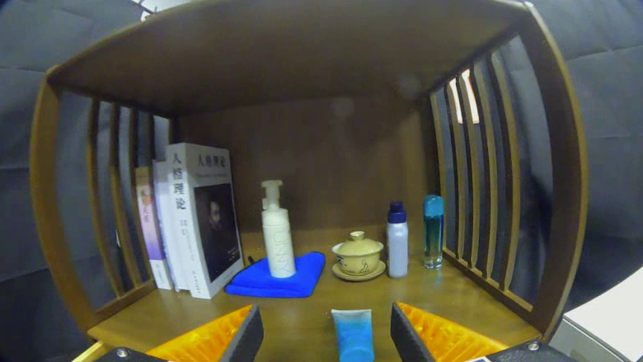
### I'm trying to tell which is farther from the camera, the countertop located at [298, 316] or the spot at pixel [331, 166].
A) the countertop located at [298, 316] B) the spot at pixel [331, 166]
B

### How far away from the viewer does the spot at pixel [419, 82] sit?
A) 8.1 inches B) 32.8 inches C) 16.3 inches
C

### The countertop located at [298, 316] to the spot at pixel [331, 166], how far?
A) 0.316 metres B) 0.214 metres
A

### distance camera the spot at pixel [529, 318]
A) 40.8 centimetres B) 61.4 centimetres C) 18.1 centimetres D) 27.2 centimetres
C

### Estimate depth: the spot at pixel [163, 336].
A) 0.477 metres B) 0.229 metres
B

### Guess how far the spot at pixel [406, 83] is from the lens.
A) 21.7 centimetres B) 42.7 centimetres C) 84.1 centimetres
B

